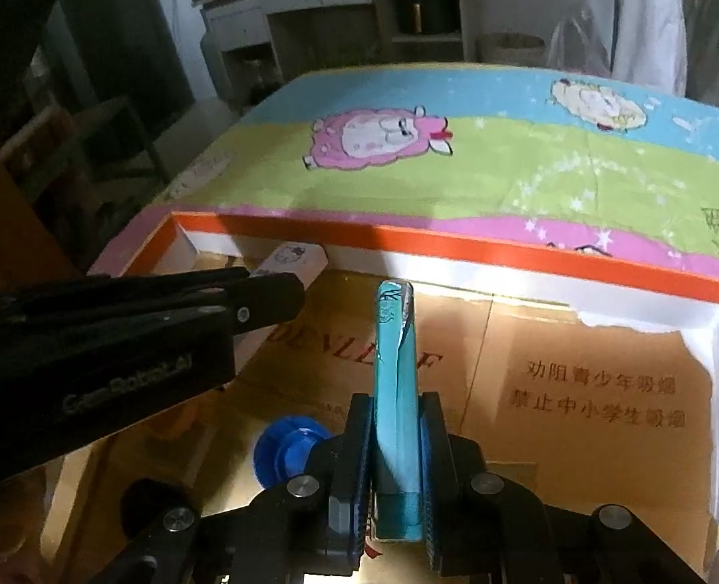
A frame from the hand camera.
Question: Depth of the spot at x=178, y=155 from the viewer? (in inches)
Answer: about 76.8 inches

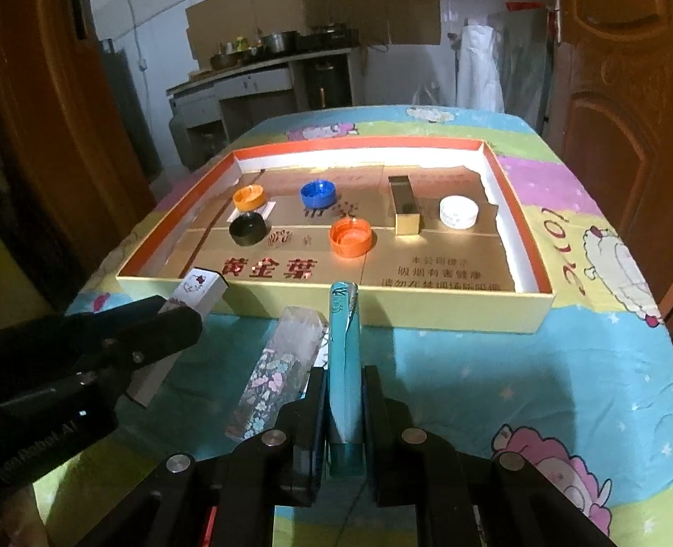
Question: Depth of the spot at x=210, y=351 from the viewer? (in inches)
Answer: about 7.1 inches

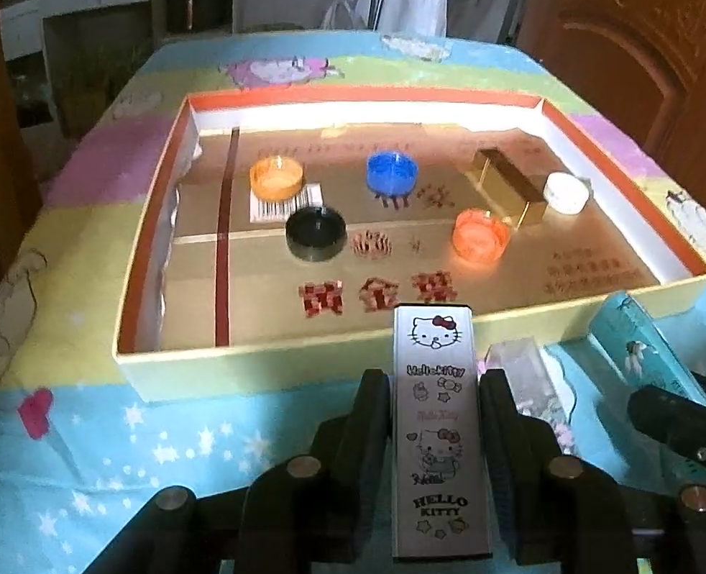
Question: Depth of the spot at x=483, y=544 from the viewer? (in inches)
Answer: about 3.7 inches

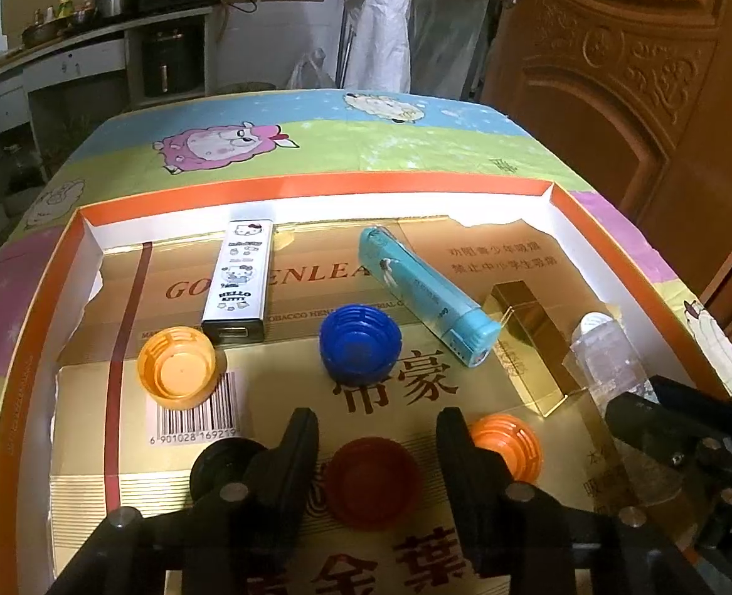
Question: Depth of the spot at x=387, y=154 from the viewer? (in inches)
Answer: about 11.9 inches

